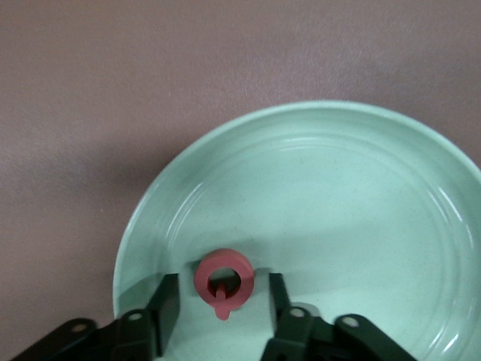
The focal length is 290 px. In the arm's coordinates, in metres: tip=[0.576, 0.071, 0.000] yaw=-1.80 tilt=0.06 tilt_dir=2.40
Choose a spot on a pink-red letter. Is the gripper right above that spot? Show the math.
Pink-red letter: pixel (222, 280)
Going straight down, the gripper lands at: (223, 287)
Error right in the image ≈ -0.001 m
Error up in the image ≈ 0.003 m
Image right, in the arm's axes = (cos(yaw), sin(yaw)) = (cos(-1.80), sin(-1.80)) = (-0.227, -0.974)
Image up, in the arm's axes = (-sin(yaw), cos(yaw)) = (0.974, -0.227)
Move = error right × image right + error up × image up = -0.001 × (-0.227, -0.974) + 0.003 × (0.974, -0.227) = (0.003, 0.000) m
Goal = tip + move = (0.576, 0.071) + (0.003, 0.000) = (0.579, 0.071) m
Distance to move = √(0.003² + 0.000²) = 0.003 m
Lined up (within 0.02 m)? 0.003 < 0.02, so yes
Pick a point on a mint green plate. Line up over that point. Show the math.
Mint green plate: pixel (360, 226)
Going straight down, the gripper lands at: (223, 287)
Error right in the image ≈ 0.075 m
Error up in the image ≈ 0.035 m
Image right, in the arm's axes = (cos(yaw), sin(yaw)) = (cos(-1.80), sin(-1.80)) = (-0.227, -0.974)
Image up, in the arm's axes = (-sin(yaw), cos(yaw)) = (0.974, -0.227)
Move = error right × image right + error up × image up = 0.075 × (-0.227, -0.974) + 0.035 × (0.974, -0.227) = (0.017, -0.081) m
Goal = tip + move = (0.576, 0.071) + (0.017, -0.081) = (0.593, -0.010) m
Distance to move = √(0.017² + (-0.081)²) = 0.083 m
Lined up before moving (within 0.02 m)? 0.083 ≥ 0.02, so no
